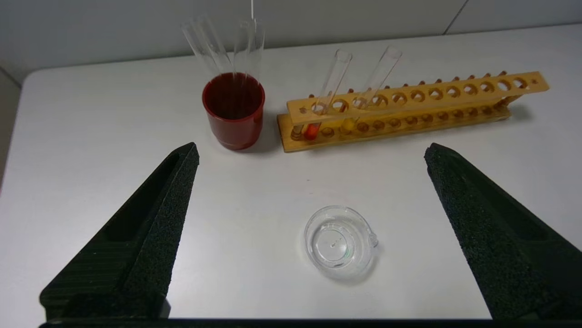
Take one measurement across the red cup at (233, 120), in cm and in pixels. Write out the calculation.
Physical size ≈ 10.7 cm
Endpoints: (233, 74), (233, 149)
Size in pixels = 149 - 74 = 75 px
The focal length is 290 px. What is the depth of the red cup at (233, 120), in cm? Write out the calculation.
Distance = focal length * physical size / size in pixels = 290 * 10.7 / 75 = 41.4 cm
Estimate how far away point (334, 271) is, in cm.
38.7
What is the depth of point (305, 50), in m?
0.555
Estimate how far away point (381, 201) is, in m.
0.437
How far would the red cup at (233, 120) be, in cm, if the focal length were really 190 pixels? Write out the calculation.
Distance = focal length * physical size / size in pixels = 190 * 10.7 / 75 = 27.1 cm
